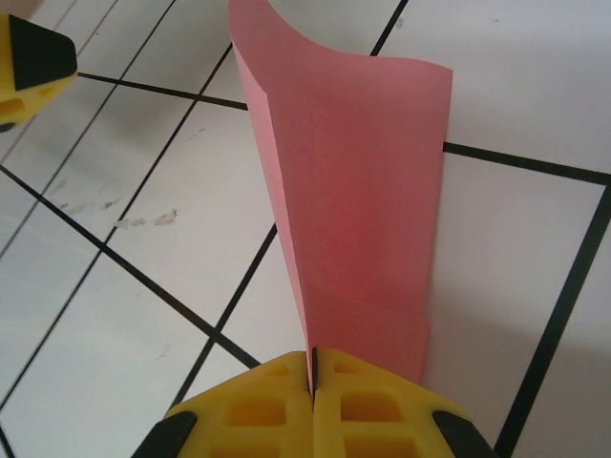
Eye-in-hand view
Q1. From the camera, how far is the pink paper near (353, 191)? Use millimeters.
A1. About 142 mm

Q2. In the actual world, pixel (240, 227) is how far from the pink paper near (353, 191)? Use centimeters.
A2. About 5.3 cm

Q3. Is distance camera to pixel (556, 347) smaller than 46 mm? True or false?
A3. False

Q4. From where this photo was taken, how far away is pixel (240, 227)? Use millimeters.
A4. About 164 mm

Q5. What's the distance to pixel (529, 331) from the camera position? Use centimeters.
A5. About 10.1 cm

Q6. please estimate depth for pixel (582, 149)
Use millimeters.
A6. About 113 mm

